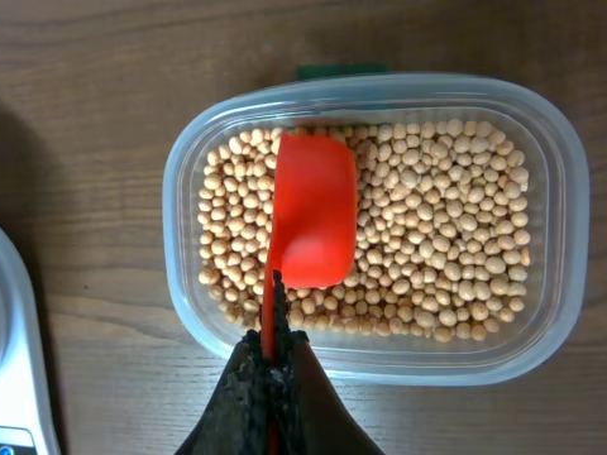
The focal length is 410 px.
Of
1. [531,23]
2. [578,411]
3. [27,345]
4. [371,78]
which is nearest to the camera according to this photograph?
[371,78]

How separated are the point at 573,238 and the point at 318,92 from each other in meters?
0.10

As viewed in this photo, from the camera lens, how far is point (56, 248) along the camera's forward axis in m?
0.26

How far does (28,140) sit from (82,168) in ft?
0.15

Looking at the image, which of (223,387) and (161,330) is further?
(161,330)

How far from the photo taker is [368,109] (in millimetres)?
164

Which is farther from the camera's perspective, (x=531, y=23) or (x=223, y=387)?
(x=531, y=23)

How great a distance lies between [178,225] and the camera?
17.4cm

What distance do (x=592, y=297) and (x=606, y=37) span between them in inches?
4.97

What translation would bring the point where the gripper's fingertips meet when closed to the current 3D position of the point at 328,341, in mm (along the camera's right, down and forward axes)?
(21, 16, 88)

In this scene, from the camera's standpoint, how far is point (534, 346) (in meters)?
0.16

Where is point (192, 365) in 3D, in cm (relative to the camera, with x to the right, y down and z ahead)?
(-7.2, 9.0, 26.1)

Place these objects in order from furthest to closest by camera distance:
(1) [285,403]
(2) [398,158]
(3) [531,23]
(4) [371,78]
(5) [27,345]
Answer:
(5) [27,345] > (3) [531,23] > (2) [398,158] > (4) [371,78] > (1) [285,403]

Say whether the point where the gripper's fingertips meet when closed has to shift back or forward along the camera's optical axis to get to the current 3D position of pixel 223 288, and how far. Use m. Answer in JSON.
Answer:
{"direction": "forward", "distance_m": 0.094}

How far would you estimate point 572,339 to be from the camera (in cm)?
22.7

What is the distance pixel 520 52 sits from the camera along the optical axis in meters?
0.21

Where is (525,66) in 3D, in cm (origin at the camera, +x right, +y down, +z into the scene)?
(10.8, -8.0, 21.3)

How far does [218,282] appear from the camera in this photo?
0.619 ft

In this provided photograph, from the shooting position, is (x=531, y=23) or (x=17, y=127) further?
(x=17, y=127)

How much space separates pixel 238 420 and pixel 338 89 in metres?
0.13

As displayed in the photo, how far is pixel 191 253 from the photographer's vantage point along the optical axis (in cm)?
18.0

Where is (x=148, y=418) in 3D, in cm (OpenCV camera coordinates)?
(-10.6, 13.1, 27.1)

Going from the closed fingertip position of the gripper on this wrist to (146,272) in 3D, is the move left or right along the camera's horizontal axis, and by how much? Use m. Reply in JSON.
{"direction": "left", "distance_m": 0.092}

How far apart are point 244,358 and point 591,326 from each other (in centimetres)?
21.3

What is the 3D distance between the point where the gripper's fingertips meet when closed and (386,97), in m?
0.11

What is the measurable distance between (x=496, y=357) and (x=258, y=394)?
12.4cm

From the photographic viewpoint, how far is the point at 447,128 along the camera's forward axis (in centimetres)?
17.8
